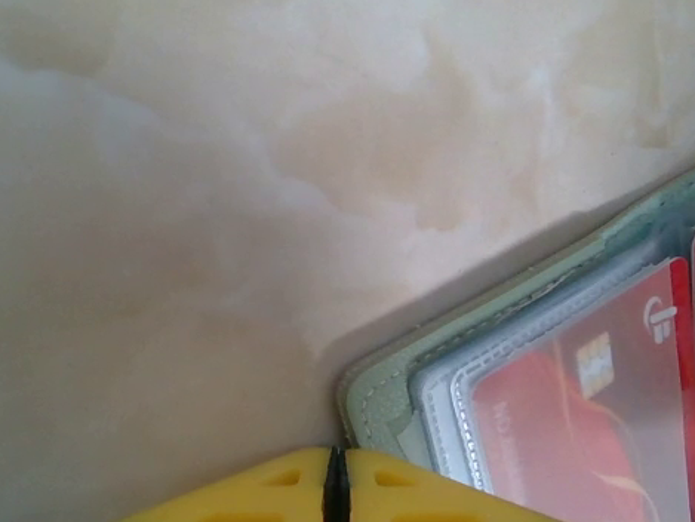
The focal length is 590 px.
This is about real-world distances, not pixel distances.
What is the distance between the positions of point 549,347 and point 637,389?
26 millimetres

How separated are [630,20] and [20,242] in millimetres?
109

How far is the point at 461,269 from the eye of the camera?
3.93 inches

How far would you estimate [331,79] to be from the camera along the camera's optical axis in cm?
8.1

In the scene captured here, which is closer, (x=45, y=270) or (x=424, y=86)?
(x=45, y=270)

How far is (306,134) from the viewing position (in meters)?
0.08

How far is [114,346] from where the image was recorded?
0.07 meters

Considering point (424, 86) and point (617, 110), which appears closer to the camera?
point (424, 86)

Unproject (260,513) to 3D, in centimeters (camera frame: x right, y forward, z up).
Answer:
(-1.0, 6.9, -3.0)

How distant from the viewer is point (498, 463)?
0.318ft

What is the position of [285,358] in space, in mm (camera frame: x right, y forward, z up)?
(-9, 86, -14)

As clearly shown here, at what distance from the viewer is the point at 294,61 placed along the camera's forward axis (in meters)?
0.08

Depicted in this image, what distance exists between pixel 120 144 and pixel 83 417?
0.04 metres

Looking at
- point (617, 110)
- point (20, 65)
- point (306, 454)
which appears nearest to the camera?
point (20, 65)

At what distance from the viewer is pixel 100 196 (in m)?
0.07

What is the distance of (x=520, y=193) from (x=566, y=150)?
13mm

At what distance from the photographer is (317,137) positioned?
0.268ft

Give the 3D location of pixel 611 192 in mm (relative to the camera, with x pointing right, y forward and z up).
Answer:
(52, 116, 14)

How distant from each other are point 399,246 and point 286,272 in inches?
0.77

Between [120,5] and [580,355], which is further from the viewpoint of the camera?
[580,355]

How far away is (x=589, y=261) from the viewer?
111 millimetres

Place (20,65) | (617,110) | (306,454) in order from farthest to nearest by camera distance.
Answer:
(617,110) → (306,454) → (20,65)

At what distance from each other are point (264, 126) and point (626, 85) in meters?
0.07
